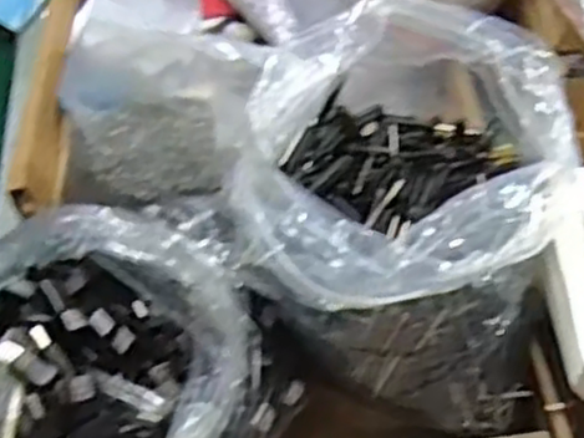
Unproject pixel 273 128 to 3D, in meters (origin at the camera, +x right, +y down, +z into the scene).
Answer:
(-0.010, -0.054, 0.521)

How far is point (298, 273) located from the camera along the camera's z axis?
467 millimetres

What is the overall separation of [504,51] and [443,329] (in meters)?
0.174

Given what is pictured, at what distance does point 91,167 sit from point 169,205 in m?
0.082

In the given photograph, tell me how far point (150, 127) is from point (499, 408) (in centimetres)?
34.1

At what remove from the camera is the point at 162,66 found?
83.3 centimetres

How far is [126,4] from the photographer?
941 millimetres

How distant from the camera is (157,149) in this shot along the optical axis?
0.673 meters

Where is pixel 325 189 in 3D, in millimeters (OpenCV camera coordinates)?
(24, -20, 588)

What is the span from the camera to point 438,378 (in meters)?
0.525

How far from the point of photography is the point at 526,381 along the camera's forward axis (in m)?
0.557

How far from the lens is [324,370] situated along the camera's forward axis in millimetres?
566

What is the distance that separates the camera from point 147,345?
1.965 ft

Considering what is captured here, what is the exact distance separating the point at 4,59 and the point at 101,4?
110 mm

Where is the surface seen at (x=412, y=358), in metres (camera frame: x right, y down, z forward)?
(0.072, 0.084, 0.516)

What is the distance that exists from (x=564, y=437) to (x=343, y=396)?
0.155 metres

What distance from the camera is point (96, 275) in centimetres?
61.4
